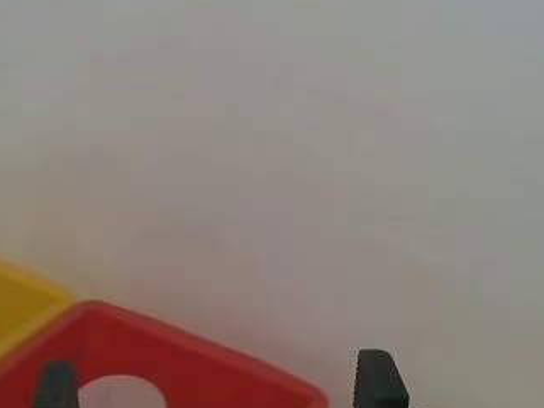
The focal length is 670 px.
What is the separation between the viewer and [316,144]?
14.26 inches

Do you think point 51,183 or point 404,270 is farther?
point 51,183

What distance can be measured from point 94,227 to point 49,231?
0.045 meters

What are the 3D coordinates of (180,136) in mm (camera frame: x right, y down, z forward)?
(-56, -41, 400)

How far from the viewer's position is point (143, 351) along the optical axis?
1.394 ft

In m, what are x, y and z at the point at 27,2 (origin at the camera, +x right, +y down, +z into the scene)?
(-0.153, -0.127, 0.407)

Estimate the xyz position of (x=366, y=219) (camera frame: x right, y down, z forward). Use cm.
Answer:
(5.0, 0.8, 36.9)

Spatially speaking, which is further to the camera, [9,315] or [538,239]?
[9,315]

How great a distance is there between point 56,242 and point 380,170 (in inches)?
10.31

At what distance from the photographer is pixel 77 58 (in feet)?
1.344

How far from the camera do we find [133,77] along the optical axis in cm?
39.7

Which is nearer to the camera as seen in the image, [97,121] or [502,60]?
[502,60]

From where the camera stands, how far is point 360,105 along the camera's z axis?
343 millimetres

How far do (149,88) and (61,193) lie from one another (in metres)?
0.124

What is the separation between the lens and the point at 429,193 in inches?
13.71

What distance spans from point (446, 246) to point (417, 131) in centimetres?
6.3

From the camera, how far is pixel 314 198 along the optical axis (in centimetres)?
37.7

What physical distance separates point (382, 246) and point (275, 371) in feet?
0.333

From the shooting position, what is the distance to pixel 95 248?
476mm

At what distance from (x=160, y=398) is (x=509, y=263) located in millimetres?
190

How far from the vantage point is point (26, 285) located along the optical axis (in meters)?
0.450
